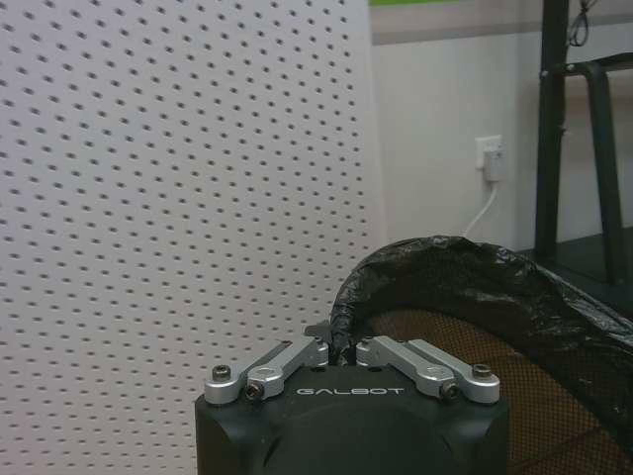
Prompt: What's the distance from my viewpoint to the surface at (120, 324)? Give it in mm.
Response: Approx. 387 millimetres

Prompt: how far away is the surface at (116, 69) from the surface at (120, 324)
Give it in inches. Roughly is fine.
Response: Approx. 9 inches

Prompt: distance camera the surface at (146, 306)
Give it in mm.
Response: Approx. 390 millimetres

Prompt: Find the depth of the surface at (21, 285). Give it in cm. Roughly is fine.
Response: Approx. 35 centimetres

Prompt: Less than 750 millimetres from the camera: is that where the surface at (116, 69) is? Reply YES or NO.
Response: YES

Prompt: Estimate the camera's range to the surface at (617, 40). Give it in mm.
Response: Approx. 1108 millimetres

